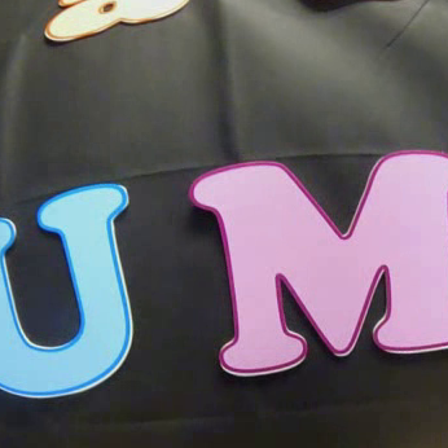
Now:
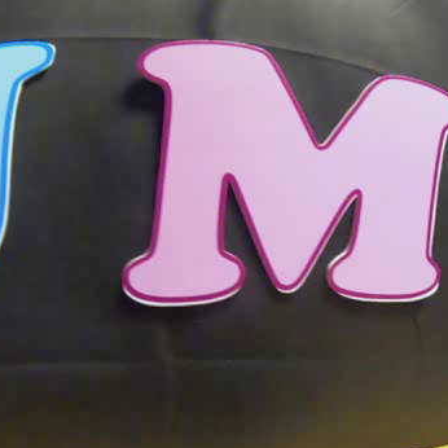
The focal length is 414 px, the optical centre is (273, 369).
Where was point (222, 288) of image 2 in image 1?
[292, 358]
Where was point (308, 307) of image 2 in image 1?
[363, 364]
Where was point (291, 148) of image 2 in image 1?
[322, 243]
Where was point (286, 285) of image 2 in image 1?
[341, 350]
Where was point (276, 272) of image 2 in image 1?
[331, 341]
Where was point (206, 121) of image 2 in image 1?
[253, 235]
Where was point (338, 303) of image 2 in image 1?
[387, 358]
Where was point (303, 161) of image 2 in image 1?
[334, 251]
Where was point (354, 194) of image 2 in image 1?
[381, 269]
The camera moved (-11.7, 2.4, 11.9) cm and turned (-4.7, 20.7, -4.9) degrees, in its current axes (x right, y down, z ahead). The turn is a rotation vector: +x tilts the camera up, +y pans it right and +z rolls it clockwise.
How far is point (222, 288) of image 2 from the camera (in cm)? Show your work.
Match in image 1: (292, 358)
Lens distortion: too large to triangulate
Estimated depth ≈ 40.9 cm
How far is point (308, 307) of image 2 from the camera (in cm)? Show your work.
Match in image 1: (363, 364)
Lens distortion: too large to triangulate
Estimated depth ≈ 45.3 cm
